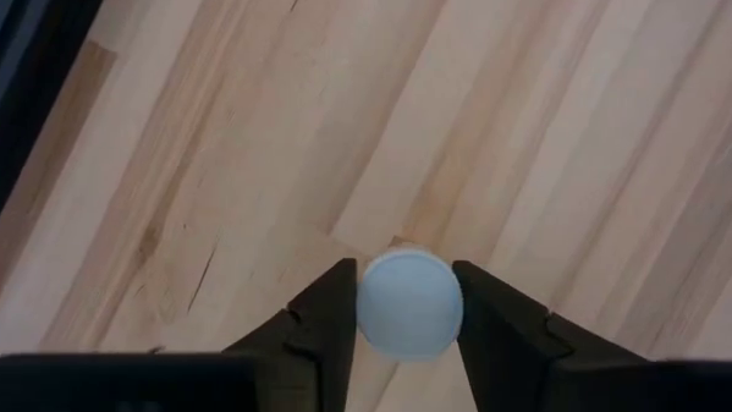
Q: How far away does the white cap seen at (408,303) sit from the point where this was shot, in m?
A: That's 0.093 m.
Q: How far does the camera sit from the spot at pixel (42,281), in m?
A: 0.170 m, roughly.
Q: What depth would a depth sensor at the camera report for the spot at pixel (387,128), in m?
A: 0.157 m from the camera.
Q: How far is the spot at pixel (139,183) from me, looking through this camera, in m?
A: Looks like 0.167 m.
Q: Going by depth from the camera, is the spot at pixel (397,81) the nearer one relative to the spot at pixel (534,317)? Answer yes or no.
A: No.
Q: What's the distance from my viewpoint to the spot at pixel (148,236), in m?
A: 0.166 m or so.
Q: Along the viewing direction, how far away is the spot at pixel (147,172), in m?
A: 0.167 m.
